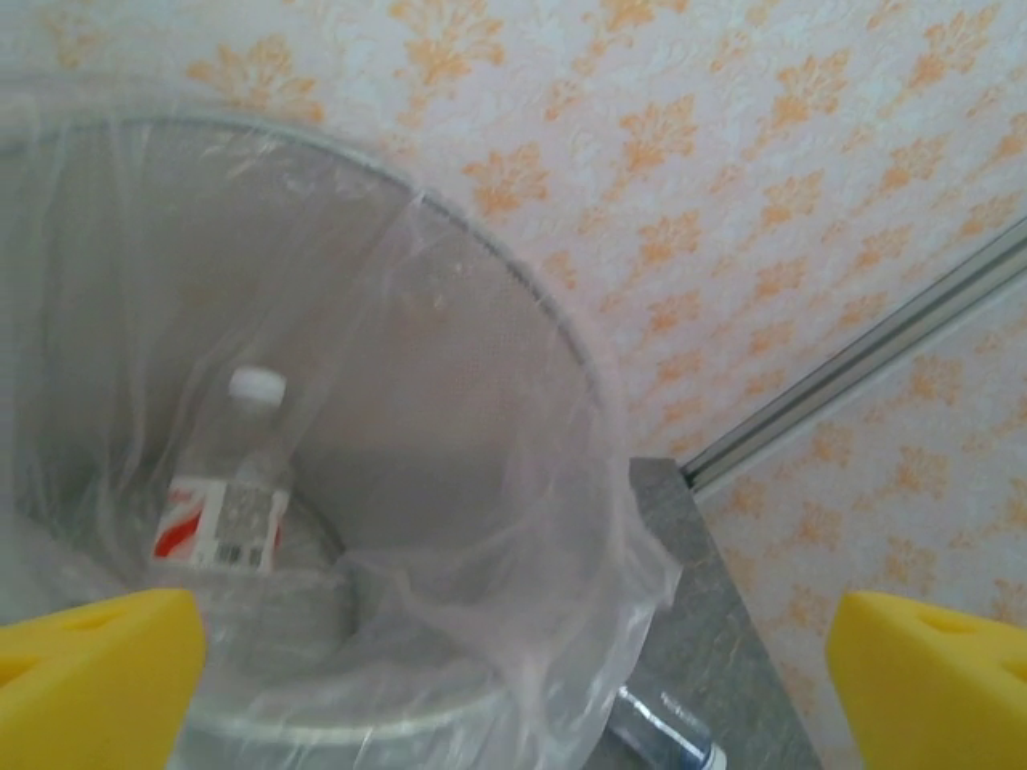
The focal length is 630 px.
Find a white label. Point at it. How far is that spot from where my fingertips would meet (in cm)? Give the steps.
Where the fingertips would meet: pixel (513, 620), depth ≈ 9.4 cm
White label: pixel (219, 525), depth ≈ 34.5 cm
Forward = object depth − fingertip depth = 34.5 − 9.4 = 25.1 cm
Right of the fingertips ≈ -15.9 cm
Down from the fingertips ≈ 4.2 cm
Total distance = √(forward² + right² + down²) = √(25.1² + (-15.9)² + 4.2²) = 30.0 cm
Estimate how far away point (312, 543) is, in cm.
47.4
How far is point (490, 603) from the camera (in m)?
0.240
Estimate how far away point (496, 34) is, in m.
0.296
